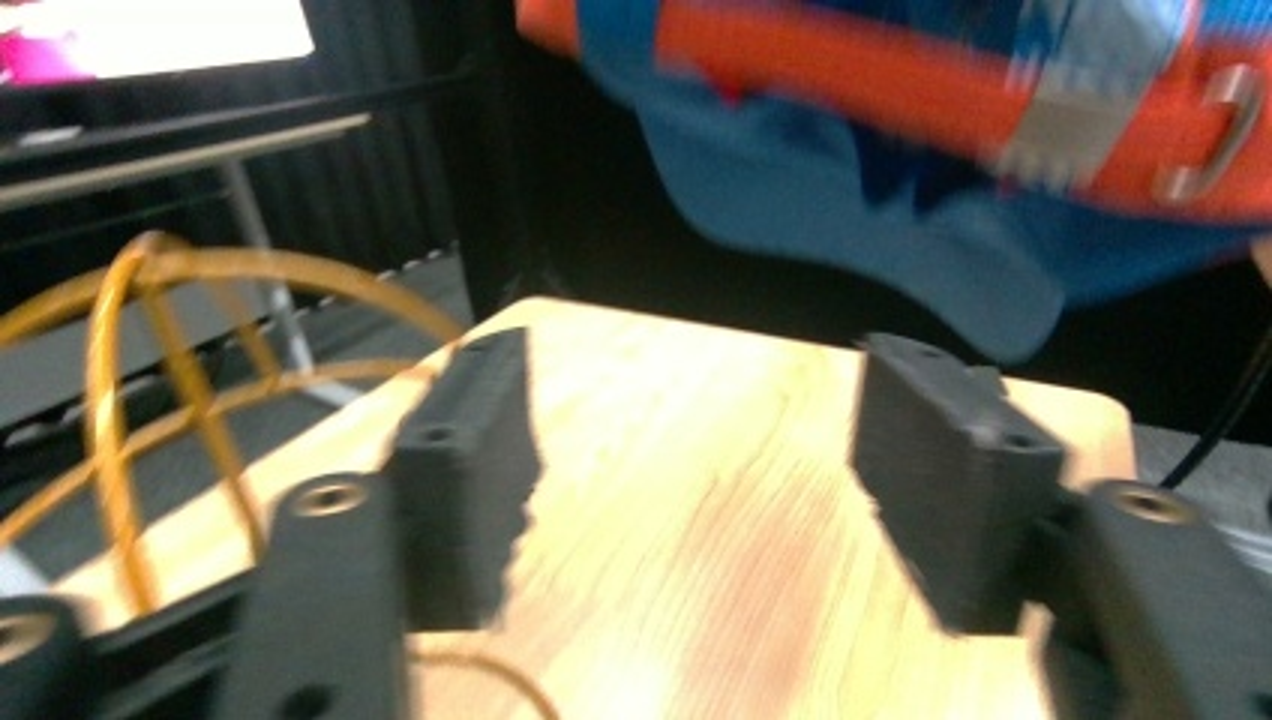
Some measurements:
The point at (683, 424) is 0.000 m above the table.
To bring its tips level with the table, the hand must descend 0.236 m.
